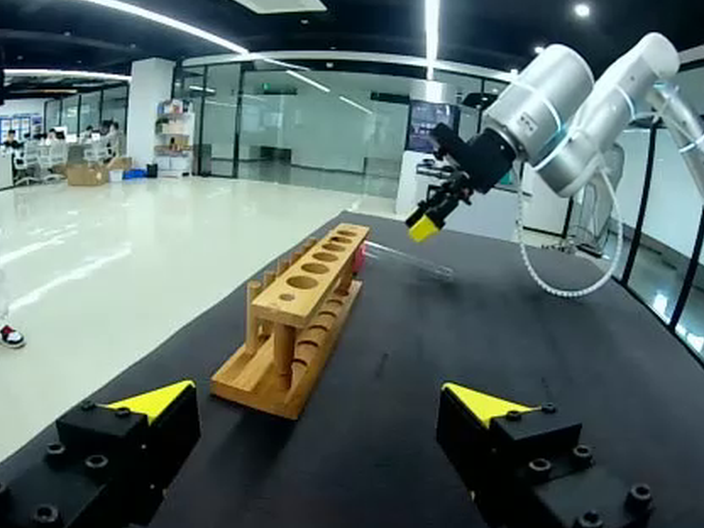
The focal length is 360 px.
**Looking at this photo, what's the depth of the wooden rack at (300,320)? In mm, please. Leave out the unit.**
217

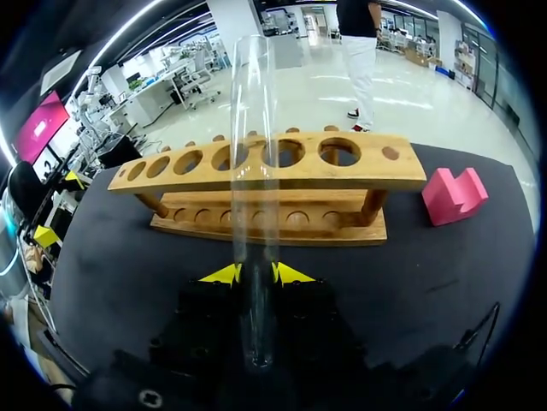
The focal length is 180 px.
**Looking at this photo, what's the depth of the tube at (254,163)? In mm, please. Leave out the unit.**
81

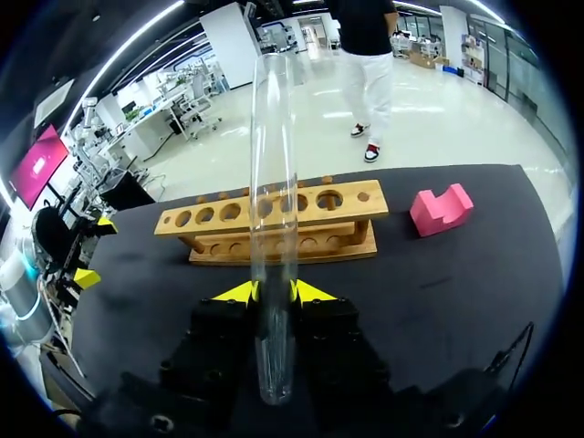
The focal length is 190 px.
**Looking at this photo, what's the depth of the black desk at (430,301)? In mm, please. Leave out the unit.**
141

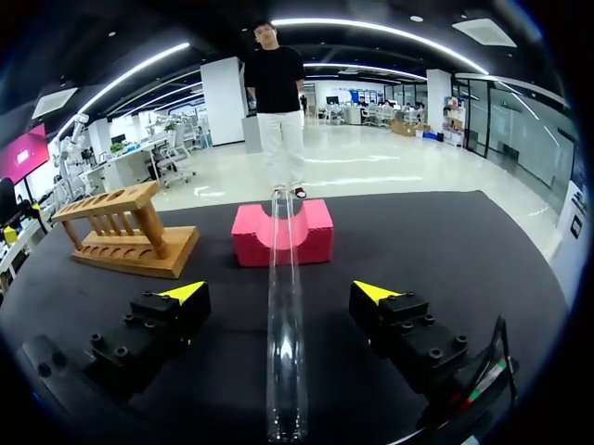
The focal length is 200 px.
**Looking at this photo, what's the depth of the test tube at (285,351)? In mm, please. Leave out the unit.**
98

